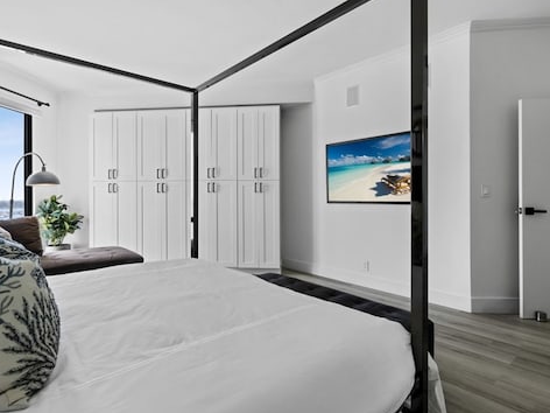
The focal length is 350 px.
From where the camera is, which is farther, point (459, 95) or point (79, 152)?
point (79, 152)

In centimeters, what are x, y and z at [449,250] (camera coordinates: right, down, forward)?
(176, 44, 361)

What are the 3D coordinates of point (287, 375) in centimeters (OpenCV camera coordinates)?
(3, 43, 90)

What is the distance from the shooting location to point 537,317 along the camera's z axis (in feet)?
10.5

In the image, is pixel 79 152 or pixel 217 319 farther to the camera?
pixel 79 152

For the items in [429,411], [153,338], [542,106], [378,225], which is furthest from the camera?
[378,225]

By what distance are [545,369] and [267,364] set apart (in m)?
2.31

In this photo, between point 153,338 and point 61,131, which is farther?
point 61,131

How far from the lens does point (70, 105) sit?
5104 millimetres

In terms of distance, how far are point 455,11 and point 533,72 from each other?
101 cm

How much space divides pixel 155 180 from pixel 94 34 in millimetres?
2108

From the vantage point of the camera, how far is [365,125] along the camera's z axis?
4.28m

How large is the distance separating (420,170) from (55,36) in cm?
369

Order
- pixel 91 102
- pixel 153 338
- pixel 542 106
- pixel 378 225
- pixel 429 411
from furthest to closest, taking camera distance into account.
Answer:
pixel 91 102 → pixel 378 225 → pixel 542 106 → pixel 429 411 → pixel 153 338

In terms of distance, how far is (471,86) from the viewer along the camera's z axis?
3.42m

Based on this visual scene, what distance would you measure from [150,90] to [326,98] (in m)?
2.55

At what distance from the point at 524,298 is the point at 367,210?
1.72m

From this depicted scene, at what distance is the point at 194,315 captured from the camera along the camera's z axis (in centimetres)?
132

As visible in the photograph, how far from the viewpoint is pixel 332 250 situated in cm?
470

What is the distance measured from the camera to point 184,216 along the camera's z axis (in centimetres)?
487

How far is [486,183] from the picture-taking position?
3.44m

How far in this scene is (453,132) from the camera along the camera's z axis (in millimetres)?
3568

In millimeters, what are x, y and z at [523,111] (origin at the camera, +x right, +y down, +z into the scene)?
(2274, -874, 3257)
